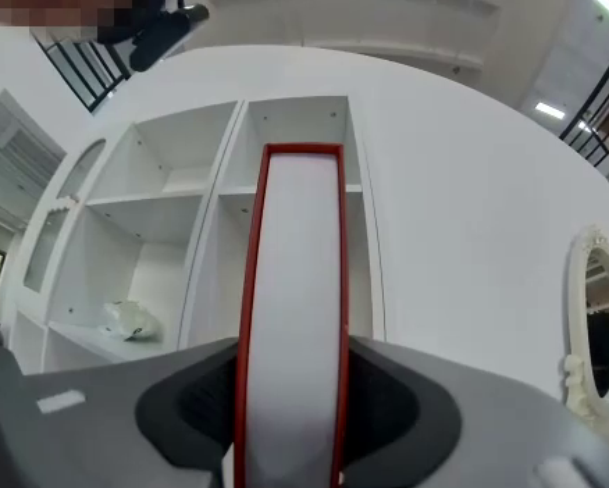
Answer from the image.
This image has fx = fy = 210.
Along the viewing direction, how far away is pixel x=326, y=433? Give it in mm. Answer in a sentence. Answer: The depth of pixel x=326, y=433 is 74 millimeters.
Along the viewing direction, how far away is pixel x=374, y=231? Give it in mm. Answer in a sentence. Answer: The depth of pixel x=374, y=231 is 309 millimeters.
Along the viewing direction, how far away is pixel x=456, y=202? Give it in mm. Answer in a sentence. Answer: The depth of pixel x=456, y=202 is 562 millimeters.
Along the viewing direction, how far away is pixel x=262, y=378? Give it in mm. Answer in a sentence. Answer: The depth of pixel x=262, y=378 is 81 millimeters.
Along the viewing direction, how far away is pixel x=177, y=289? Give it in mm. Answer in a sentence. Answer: The depth of pixel x=177, y=289 is 544 millimeters.
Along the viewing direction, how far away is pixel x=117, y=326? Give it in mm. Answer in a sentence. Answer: The depth of pixel x=117, y=326 is 375 millimeters.
